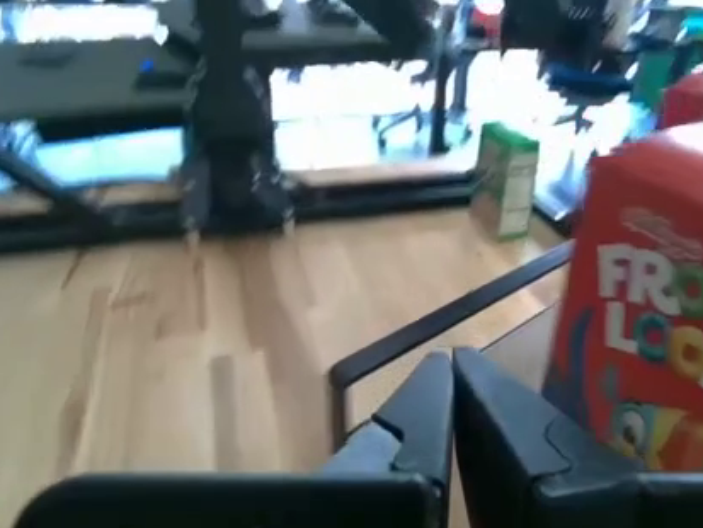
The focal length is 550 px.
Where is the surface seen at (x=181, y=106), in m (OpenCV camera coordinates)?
(-0.270, -0.252, 0.917)

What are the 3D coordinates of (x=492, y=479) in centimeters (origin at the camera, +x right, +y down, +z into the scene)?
(1.9, 2.8, 7.1)

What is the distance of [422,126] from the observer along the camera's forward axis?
341.8 cm

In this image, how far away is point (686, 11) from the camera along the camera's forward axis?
8.870 ft

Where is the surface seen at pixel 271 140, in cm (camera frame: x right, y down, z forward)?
(-8.9, -14.0, 64.1)

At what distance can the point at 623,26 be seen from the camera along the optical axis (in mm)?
2386

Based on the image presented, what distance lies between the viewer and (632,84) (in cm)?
337.4

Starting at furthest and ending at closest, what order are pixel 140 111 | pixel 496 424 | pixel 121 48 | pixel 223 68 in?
1. pixel 121 48
2. pixel 140 111
3. pixel 223 68
4. pixel 496 424

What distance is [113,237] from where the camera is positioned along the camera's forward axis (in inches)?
25.30

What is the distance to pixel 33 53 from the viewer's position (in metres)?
1.148

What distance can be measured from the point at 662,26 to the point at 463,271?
2.791 m

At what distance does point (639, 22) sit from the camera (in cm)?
260.6

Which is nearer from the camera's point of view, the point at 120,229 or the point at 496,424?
the point at 496,424

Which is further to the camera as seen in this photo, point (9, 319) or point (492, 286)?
point (9, 319)

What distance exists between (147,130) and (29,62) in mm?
369

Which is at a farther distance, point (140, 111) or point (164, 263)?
point (140, 111)

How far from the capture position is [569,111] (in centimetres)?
352.1

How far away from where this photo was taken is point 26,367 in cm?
46.2

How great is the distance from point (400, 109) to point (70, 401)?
3275 mm

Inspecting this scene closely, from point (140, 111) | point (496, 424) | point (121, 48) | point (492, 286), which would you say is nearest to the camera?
point (496, 424)

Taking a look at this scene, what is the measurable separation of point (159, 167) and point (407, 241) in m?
0.391

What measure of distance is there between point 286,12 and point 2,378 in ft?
2.928

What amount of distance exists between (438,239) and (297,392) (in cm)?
29.1
